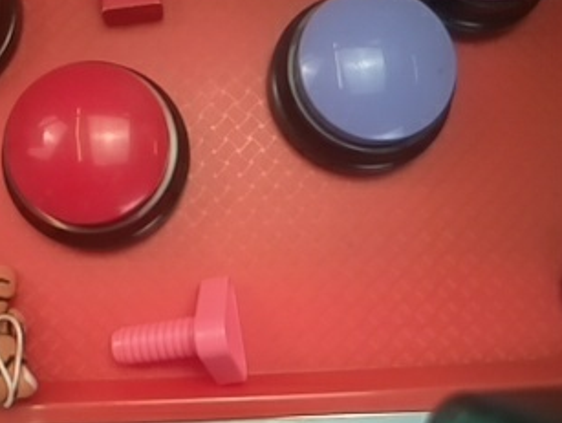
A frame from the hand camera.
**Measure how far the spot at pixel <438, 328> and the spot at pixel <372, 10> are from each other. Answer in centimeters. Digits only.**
15.3

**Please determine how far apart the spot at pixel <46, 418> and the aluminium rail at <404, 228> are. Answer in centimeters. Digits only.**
Not in this picture.

